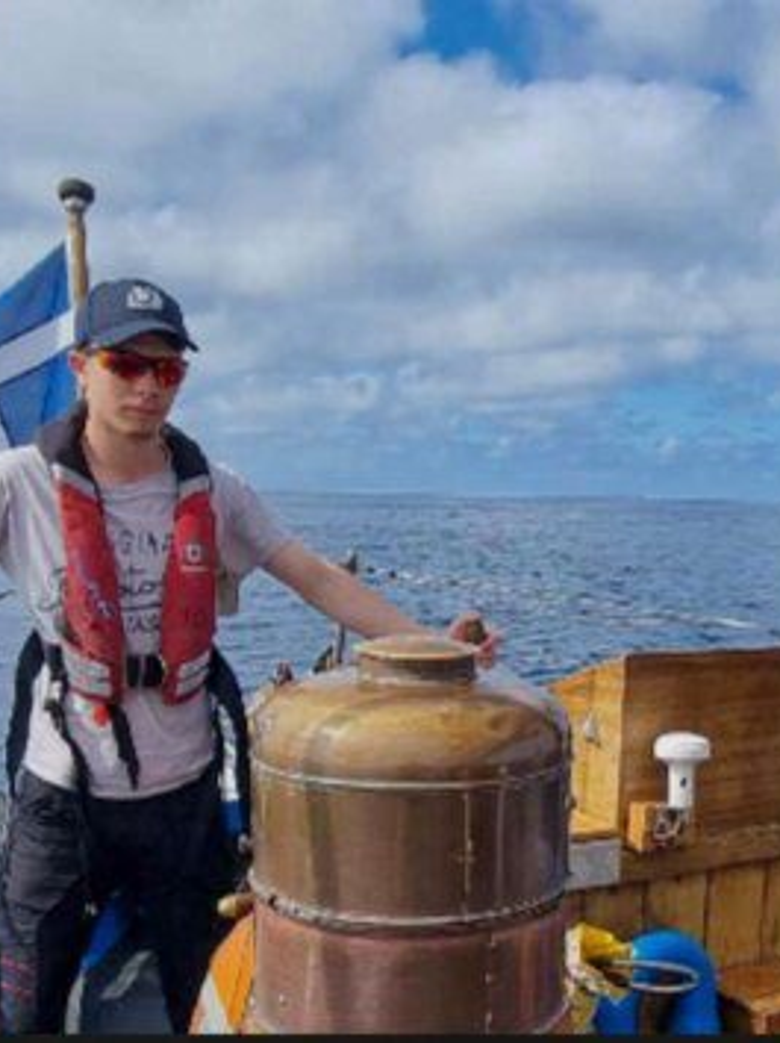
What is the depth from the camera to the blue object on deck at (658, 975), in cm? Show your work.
Edge pixels: (593, 1020), (721, 1020)
Actual size across the view ~ 34.5 cm
Apparent size = 721 - 593 = 128 px
Focal length ~ 1370 px
Distance from the camera = focal length * actual size / apparent size = 1370 * 34.5 / 128 = 369.3 cm
